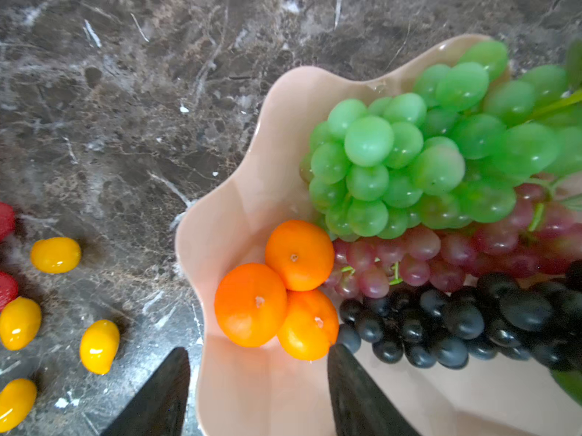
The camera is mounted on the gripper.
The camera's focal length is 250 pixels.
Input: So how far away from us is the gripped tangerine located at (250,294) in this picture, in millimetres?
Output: 134 mm
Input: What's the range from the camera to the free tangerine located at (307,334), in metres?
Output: 0.150 m
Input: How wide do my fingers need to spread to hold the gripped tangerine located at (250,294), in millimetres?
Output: 41 mm
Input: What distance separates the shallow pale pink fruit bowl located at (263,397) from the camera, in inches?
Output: 6.0 in
